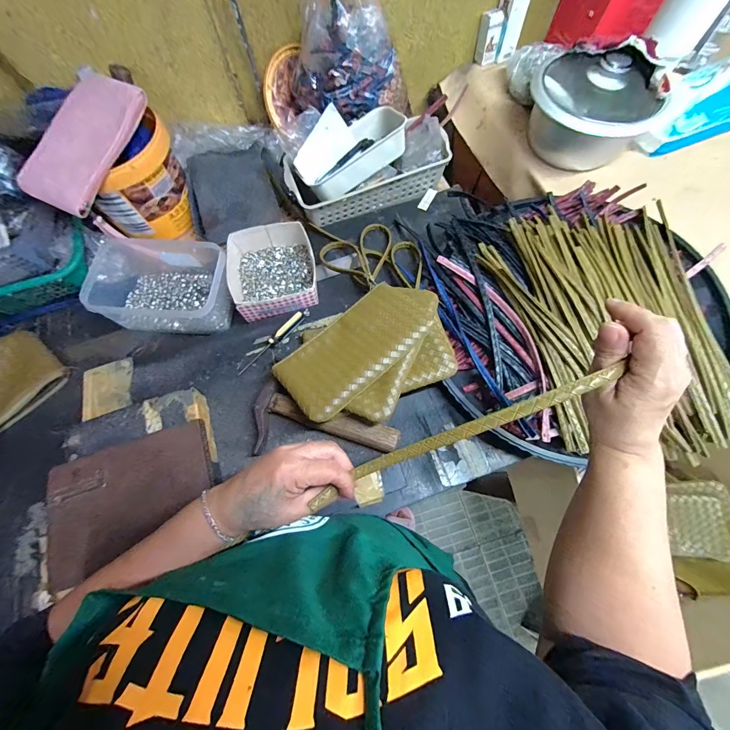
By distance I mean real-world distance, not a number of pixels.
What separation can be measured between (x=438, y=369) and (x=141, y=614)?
0.365m

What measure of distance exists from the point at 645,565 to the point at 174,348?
600mm

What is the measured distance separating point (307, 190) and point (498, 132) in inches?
16.93

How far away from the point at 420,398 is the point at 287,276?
0.308 metres

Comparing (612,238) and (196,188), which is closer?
(612,238)

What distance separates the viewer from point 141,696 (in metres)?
0.157

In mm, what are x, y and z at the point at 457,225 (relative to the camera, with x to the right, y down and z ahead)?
(155, -235, 543)

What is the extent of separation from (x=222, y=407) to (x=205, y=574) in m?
0.278

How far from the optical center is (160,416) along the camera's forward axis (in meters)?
0.424

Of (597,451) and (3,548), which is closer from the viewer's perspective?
(597,451)

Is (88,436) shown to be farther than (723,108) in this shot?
No

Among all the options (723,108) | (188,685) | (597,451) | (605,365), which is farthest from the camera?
(723,108)

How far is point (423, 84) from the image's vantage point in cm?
74.0

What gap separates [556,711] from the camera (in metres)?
0.158

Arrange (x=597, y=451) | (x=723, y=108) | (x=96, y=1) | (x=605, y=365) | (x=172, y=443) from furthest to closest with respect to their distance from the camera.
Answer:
(x=723, y=108)
(x=96, y=1)
(x=172, y=443)
(x=597, y=451)
(x=605, y=365)

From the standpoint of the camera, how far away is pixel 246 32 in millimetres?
570

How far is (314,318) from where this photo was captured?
0.511 m

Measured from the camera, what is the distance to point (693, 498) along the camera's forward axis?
1.928ft

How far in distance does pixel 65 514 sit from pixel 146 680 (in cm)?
30.6

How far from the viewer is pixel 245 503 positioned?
257mm

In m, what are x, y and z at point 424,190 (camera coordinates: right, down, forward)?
(0.115, -0.339, 0.625)

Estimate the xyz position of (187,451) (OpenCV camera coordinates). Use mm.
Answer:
(-216, 105, 391)

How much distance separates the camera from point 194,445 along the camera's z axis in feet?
1.292
